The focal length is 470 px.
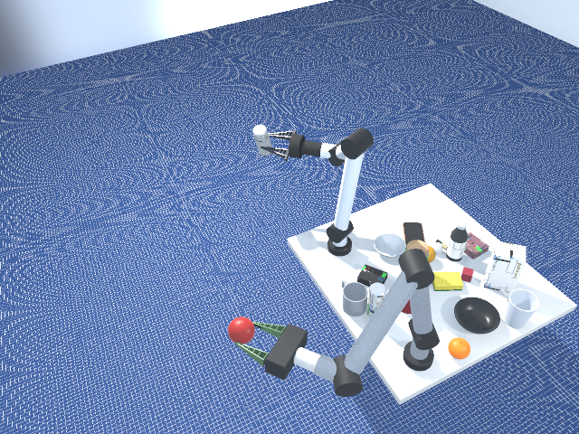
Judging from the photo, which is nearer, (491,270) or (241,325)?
(241,325)

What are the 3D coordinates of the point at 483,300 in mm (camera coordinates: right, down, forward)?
(625, 269, 1501)

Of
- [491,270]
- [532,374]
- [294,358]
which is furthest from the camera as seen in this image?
[532,374]

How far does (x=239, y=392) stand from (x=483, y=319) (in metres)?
1.072

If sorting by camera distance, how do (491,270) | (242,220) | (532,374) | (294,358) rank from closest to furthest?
(294,358) → (491,270) → (532,374) → (242,220)

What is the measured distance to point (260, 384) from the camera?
6.650 ft

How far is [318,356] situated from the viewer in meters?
1.137

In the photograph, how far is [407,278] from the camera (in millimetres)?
1093

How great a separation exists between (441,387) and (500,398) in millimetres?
236

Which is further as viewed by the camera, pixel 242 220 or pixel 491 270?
pixel 242 220

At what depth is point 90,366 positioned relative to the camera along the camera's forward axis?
84.43 inches

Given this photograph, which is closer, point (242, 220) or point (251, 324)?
point (251, 324)

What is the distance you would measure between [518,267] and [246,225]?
164.0cm

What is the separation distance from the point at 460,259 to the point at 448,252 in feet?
0.164

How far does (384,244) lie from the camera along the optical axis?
1758 millimetres

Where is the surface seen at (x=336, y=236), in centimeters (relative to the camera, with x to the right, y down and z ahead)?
(16.7, 7.0, 167.3)

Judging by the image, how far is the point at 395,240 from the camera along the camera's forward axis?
69.08 inches

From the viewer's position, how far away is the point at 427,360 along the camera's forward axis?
136.2 centimetres

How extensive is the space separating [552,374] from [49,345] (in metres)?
2.286

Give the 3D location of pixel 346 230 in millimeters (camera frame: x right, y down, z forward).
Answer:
(206, 47, 1673)

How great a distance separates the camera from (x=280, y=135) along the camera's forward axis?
173.8 cm

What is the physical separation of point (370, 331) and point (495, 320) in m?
0.581

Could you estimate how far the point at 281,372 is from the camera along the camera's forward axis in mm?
1116
